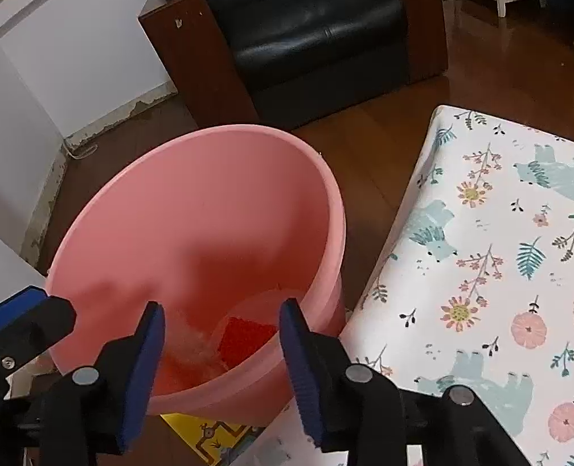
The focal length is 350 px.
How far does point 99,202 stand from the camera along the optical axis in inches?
10.62

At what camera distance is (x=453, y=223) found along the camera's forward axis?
0.664 feet

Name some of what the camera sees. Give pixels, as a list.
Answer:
- floral cloth (527,267)

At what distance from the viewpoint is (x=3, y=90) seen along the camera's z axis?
1089 millimetres

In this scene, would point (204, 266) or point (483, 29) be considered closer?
point (204, 266)

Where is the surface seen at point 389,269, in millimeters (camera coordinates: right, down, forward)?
(59, 21, 193)

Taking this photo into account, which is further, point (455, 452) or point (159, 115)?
point (159, 115)

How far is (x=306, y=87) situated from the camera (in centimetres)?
98.3

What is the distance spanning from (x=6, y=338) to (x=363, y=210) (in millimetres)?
807

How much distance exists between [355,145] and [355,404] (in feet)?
3.224

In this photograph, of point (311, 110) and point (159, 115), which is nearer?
point (311, 110)

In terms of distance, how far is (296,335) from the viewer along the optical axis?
10.3 centimetres

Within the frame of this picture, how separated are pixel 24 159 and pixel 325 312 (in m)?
1.582

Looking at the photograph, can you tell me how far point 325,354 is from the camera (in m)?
0.094

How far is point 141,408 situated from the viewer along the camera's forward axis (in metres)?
0.073

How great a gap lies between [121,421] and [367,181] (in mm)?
886

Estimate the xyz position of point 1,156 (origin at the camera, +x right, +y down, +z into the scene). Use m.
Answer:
(-1.133, -0.311, 1.043)

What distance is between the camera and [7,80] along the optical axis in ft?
3.692
